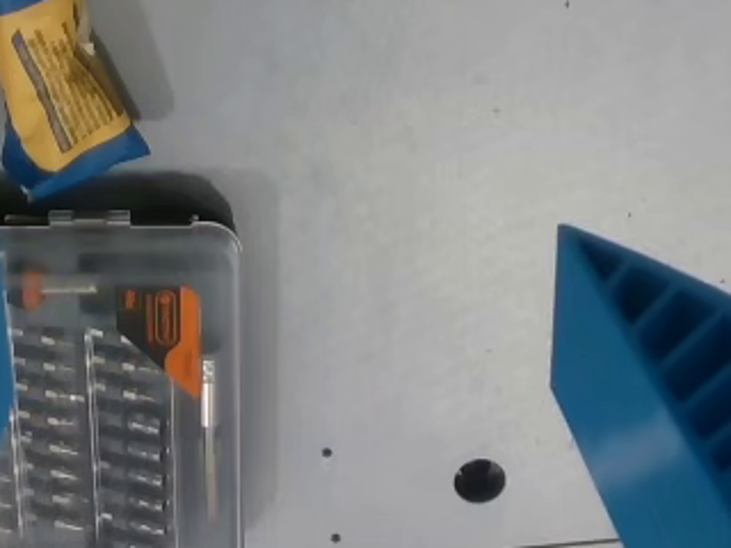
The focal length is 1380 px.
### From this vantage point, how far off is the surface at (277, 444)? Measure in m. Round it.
Depth: 0.48 m.

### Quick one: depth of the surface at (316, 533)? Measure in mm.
Its depth is about 492 mm.

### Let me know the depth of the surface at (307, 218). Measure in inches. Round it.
About 17 in.

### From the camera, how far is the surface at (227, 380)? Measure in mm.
That's 439 mm.

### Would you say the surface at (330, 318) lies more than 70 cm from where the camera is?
no

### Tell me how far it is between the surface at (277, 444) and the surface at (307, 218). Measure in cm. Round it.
Somewhere around 9 cm.

